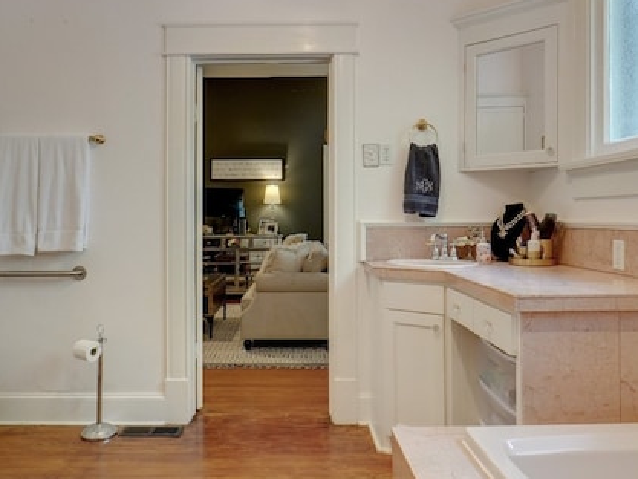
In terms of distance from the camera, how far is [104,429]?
2.69 m

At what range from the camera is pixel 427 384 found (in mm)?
2232

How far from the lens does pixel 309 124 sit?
7682mm

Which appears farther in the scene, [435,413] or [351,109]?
[351,109]

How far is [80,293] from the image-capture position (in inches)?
111

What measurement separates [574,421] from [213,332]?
375 cm

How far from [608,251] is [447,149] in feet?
3.40

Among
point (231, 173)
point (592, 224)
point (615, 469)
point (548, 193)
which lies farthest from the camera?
point (231, 173)

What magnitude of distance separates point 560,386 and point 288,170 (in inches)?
263

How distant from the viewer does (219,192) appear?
7743 mm

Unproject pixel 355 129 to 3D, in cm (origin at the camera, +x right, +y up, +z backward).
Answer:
(21, 61, -265)

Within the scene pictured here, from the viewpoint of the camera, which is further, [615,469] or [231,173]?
[231,173]

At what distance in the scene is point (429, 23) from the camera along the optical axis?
2589mm

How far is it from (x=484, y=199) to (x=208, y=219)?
223 inches

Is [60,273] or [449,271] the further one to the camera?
[60,273]

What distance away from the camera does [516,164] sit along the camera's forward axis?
241cm

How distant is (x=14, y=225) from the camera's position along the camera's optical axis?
271 centimetres

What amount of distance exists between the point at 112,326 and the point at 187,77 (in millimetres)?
1413

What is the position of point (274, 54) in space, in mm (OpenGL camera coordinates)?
(-238, 1015, -2641)

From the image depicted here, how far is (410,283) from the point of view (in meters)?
2.24

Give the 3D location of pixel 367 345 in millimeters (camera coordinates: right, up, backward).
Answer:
(276, -574, -2709)

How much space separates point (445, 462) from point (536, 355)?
0.44 metres

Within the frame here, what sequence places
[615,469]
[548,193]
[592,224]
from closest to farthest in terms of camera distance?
[615,469], [592,224], [548,193]
